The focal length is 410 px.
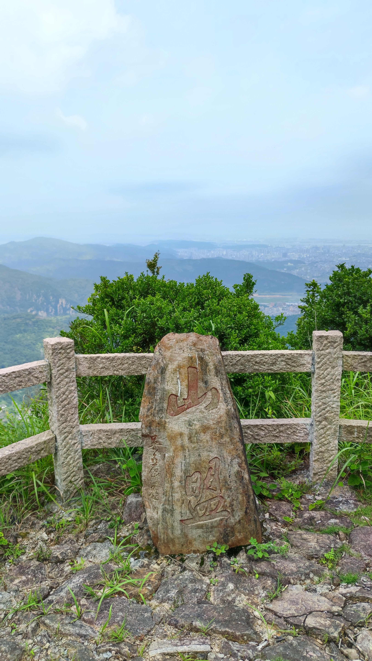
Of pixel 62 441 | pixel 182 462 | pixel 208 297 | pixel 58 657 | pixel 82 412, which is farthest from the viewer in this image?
pixel 208 297

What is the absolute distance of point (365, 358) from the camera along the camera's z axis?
309 centimetres

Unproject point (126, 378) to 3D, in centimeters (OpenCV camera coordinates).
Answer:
(-56, 45, 384)

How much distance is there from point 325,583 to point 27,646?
1644mm

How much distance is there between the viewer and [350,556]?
256 centimetres

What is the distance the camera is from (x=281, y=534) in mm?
2768

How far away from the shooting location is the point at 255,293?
17.9 feet

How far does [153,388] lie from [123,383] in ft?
4.14

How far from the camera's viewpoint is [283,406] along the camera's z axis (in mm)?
3721

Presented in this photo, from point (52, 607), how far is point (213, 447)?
125 centimetres

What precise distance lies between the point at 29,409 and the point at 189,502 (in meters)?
2.07

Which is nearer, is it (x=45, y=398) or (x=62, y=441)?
(x=62, y=441)

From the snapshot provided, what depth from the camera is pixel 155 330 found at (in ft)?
12.6

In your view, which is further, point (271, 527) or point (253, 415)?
point (253, 415)

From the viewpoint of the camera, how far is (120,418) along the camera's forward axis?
12.1 ft

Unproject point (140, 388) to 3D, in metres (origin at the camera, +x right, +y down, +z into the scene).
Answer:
(-0.41, 0.53, 3.72)

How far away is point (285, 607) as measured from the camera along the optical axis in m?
2.19

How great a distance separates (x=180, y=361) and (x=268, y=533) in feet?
4.43

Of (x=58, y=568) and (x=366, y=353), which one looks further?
(x=366, y=353)

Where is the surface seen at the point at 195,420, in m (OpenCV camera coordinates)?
(0.06, 0.55, 2.50)

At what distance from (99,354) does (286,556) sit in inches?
75.4

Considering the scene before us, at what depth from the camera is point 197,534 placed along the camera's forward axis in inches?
101

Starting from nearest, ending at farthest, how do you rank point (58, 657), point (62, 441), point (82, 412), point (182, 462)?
point (58, 657)
point (182, 462)
point (62, 441)
point (82, 412)
